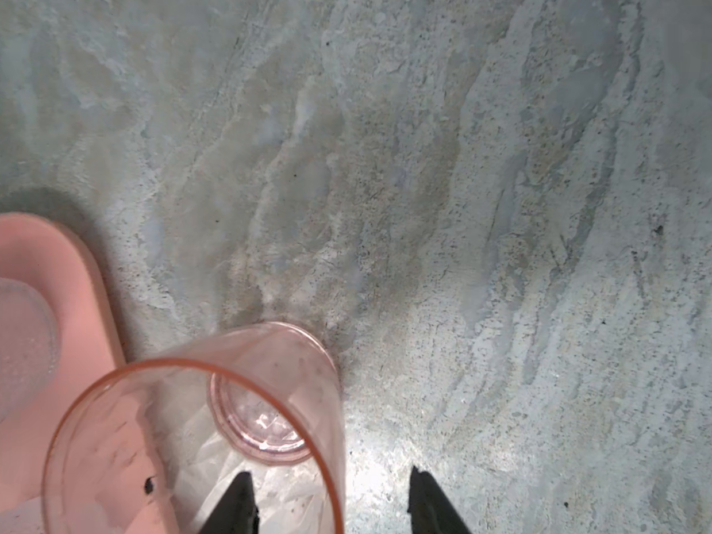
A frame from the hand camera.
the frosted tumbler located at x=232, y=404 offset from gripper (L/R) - left by 0.041 m
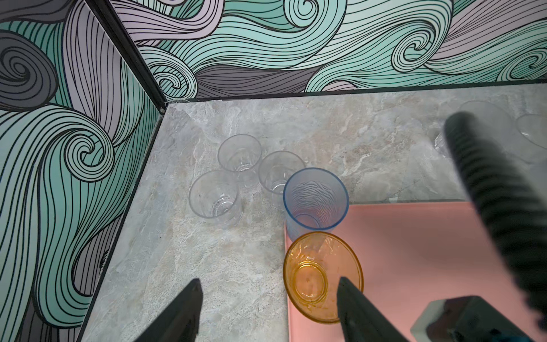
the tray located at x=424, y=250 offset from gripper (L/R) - right by 0.272 m
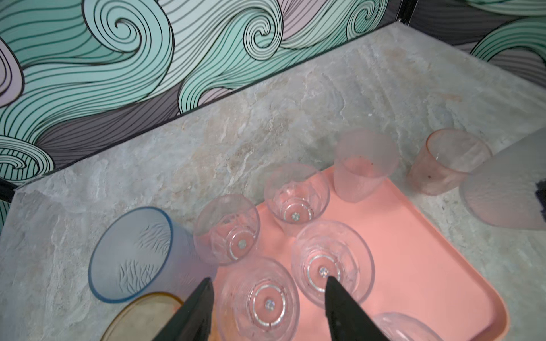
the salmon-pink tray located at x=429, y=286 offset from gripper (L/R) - right by 0.210 m
